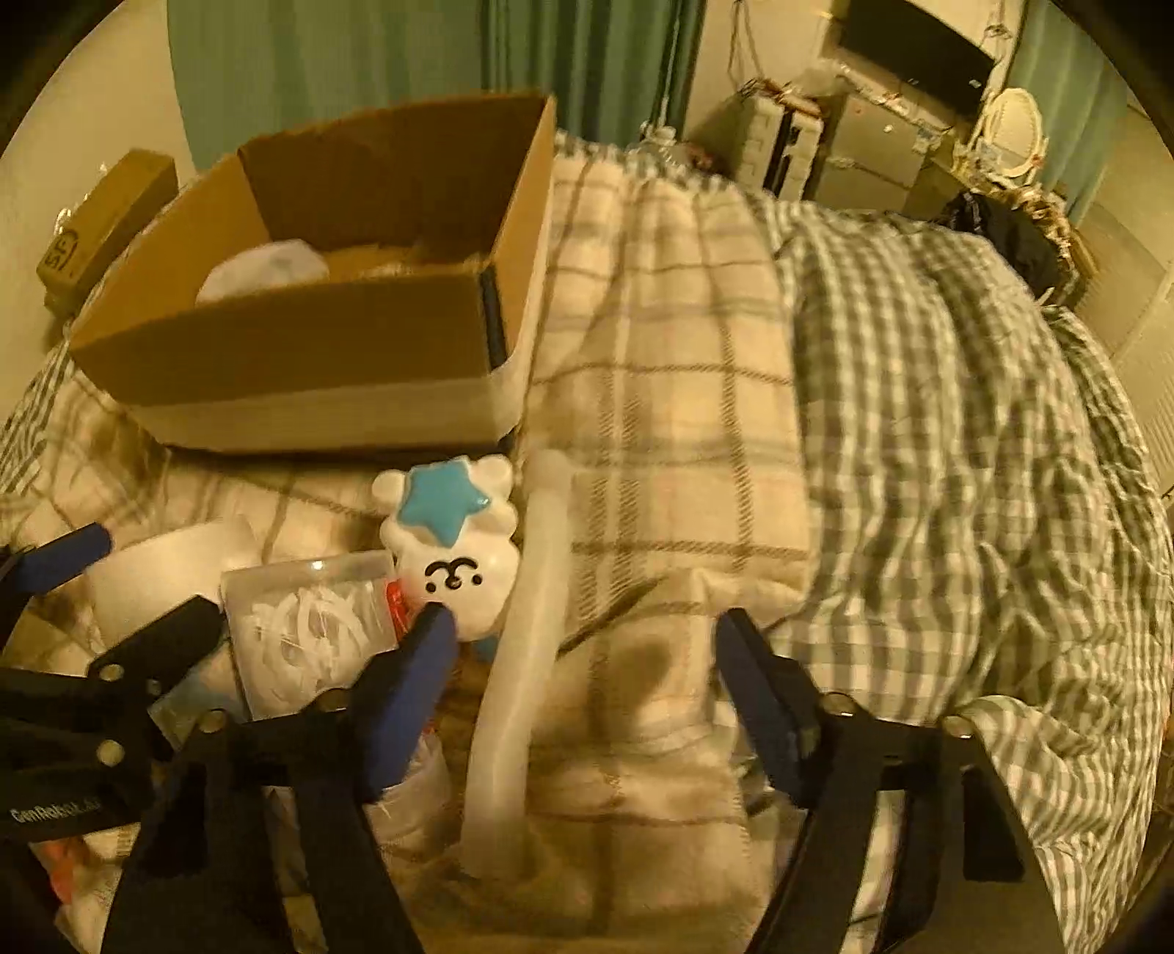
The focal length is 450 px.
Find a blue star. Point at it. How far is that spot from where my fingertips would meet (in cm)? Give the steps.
Where the fingertips would meet: at (590, 618), depth ≈ 12.9 cm
Blue star: at (442, 494), depth ≈ 14.0 cm
Ahead = object depth - fingertip depth = 14.0 - 12.9 = 1.1 cm
Right of the fingertips ≈ -4.7 cm
Down from the fingertips ≈ -3.6 cm
Total distance = √(ahead² + right² + down²) = √(1.1² + (-4.7)² + (-3.6)²) = 6.0 cm
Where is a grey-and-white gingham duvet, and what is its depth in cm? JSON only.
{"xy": [972, 555], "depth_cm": 16.6}
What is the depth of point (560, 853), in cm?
9.9
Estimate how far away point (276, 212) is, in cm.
21.6
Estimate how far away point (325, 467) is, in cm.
18.2
